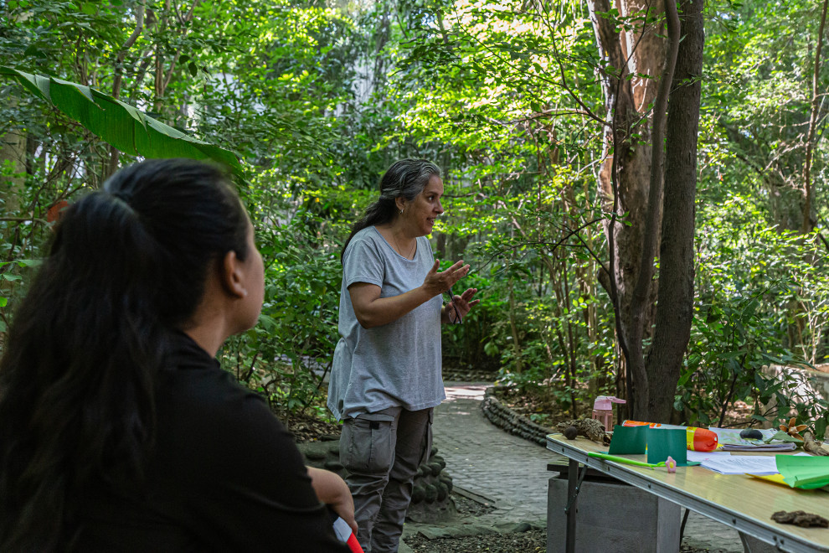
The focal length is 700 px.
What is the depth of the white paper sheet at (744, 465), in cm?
234.2
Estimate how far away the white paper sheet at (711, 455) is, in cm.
253.5
